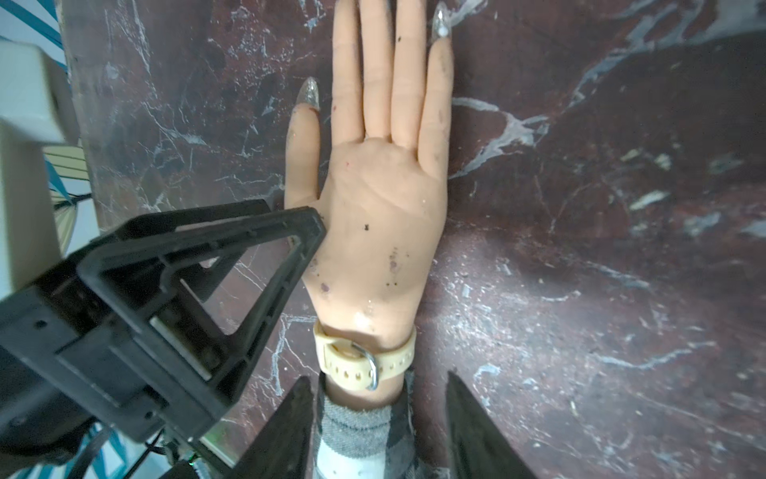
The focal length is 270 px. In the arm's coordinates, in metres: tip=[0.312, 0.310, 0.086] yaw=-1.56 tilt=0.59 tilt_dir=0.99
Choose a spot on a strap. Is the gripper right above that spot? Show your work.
Strap: at (347, 361)
Going straight down, the gripper lands at: (439, 310)
Error right in the image ≈ -0.030 m
Error up in the image ≈ -0.012 m
Image right, in the arm's axes = (cos(yaw), sin(yaw)) = (cos(-1.56), sin(-1.56)) = (0.011, -1.000)
Image up, in the arm's axes = (-sin(yaw), cos(yaw)) = (1.000, 0.011)
Move = error right × image right + error up × image up = -0.030 × (0.011, -1.000) + (-0.012) × (1.000, 0.011) = (-0.012, 0.030) m
Target = tip + move = (0.312, 0.310) + (-0.012, 0.030) = (0.300, 0.340) m
Length of the move = √((-0.012)² + 0.030²) = 0.032 m
Lined up (within 0.02 m)? 0.032 ≥ 0.02, so no
